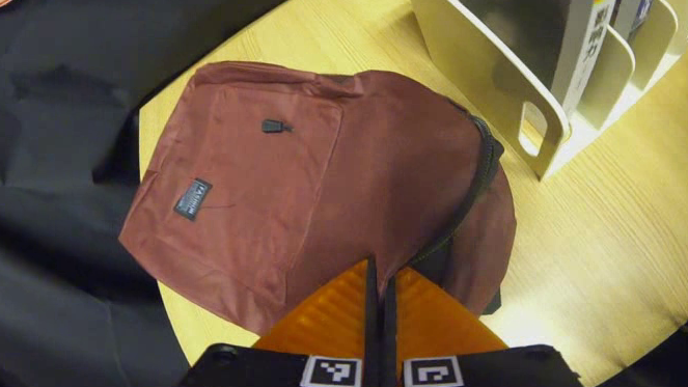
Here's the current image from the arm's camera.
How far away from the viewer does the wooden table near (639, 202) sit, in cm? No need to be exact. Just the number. 25
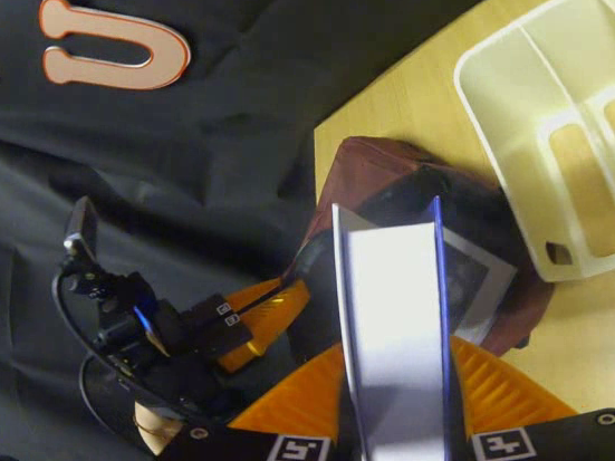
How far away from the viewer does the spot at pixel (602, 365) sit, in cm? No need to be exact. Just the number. 27
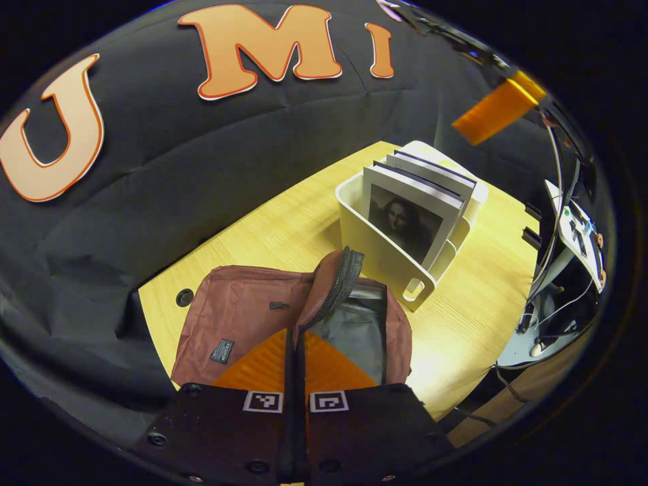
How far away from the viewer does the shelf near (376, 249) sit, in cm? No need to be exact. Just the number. 38
